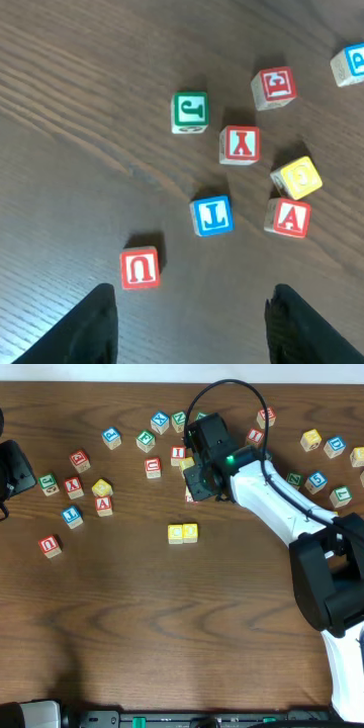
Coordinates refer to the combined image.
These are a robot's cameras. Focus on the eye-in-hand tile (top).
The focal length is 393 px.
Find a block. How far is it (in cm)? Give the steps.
Pixel: (288, 216)
Opposite edges: (284, 236), (291, 200)
Size in the image = √((291 - 284)² + (236 - 200)²) = 37 px
Real size ≈ 3.1 cm
Depth = focal length × real size / size in the image = 393 × 3.1 / 37 = 32.9 cm
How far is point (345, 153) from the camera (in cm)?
38.6
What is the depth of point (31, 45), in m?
0.36
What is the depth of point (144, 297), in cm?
34.8
